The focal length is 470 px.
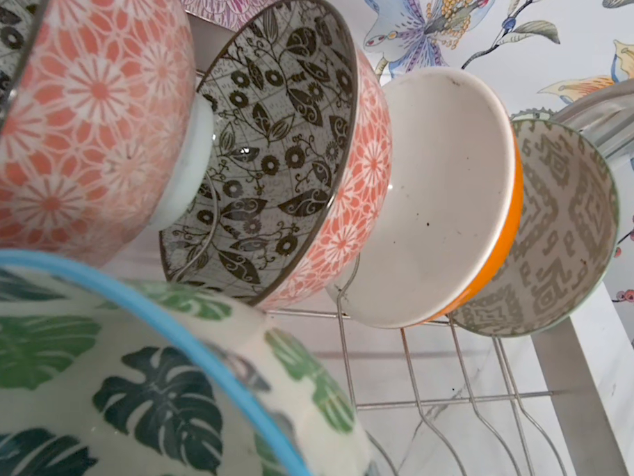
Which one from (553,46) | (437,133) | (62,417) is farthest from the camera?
(553,46)

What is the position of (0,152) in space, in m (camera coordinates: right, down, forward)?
(-0.062, -0.015, 0.102)

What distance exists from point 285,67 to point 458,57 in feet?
0.907

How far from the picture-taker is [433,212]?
203 mm

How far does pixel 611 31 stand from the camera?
0.425 metres

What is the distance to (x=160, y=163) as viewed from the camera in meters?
0.131

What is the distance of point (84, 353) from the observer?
4.75 inches

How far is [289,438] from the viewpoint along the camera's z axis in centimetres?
6.4

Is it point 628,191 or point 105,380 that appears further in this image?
point 628,191

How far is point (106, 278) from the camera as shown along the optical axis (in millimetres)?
76

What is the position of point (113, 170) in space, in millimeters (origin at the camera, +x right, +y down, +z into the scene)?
(-47, -15, 119)

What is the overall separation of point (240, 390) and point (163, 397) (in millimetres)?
75

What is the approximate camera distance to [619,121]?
0.513 meters

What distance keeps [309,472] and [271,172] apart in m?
0.180

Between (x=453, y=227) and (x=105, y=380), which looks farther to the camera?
(x=453, y=227)

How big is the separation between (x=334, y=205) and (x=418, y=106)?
0.355 feet

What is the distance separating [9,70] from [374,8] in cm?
26.5

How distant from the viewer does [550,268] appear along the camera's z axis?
268 millimetres

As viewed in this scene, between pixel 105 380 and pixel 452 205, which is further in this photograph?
pixel 452 205

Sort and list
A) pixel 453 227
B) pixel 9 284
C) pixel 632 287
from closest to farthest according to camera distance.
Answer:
pixel 9 284 < pixel 453 227 < pixel 632 287

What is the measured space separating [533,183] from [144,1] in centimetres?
24.4

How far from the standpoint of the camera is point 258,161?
231 millimetres

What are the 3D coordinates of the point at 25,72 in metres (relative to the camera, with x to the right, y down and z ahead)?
(-0.056, -0.030, 0.101)
